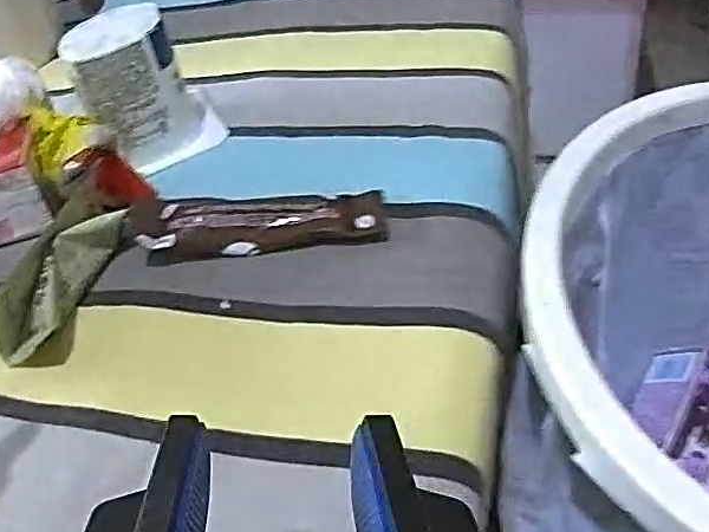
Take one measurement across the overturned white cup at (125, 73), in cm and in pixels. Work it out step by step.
Physical size ≈ 7.6 cm
Edge pixels: (93, 16), (176, 162)
Size in pixels = √((176 − 93)² + (162 − 16)²) = 168 px
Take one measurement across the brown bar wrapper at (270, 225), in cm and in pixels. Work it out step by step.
Physical size ≈ 8.2 cm
Edge pixels: (159, 233), (387, 218)
Size in pixels = √((387 − 159)² + (233 − 218)²) = 228 px
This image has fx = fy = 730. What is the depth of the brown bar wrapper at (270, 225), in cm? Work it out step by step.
Depth = focal length × physical size / size in pixels = 730 × 8.2 / 228 = 26.3 cm
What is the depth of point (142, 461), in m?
0.20
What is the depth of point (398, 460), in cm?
10.7
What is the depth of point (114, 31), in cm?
29.6
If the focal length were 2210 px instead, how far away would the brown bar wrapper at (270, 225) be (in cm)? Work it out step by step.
Depth = focal length × physical size / size in pixels = 2210 × 8.2 / 228 = 79.5 cm
